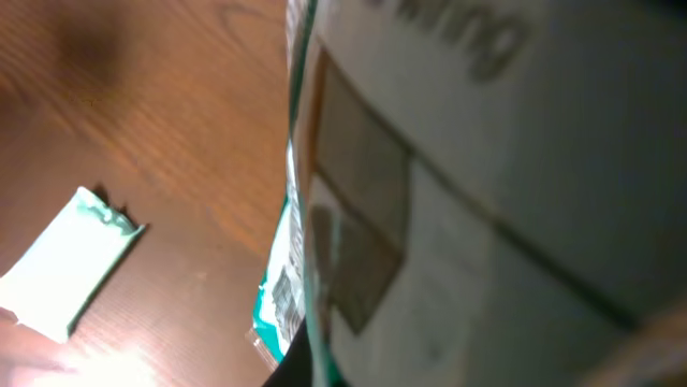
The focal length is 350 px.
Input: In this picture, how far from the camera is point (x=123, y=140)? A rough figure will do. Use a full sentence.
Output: The distance between the lens and point (x=123, y=140) is 16 inches.
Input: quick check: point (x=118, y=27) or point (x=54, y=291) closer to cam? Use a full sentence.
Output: Between point (x=118, y=27) and point (x=54, y=291), the lens is nearest to point (x=54, y=291).
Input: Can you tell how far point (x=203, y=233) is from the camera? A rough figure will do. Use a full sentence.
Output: The distance from the camera to point (x=203, y=233) is 16 inches.
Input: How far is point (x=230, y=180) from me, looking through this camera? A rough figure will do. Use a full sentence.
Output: Measured from the camera, point (x=230, y=180) is 17 inches away.
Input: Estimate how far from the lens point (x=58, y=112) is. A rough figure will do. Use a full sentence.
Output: Point (x=58, y=112) has a depth from the camera of 16 inches.
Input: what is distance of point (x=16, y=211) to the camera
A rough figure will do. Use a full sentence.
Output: Looking through the camera, point (x=16, y=211) is about 15 inches away.
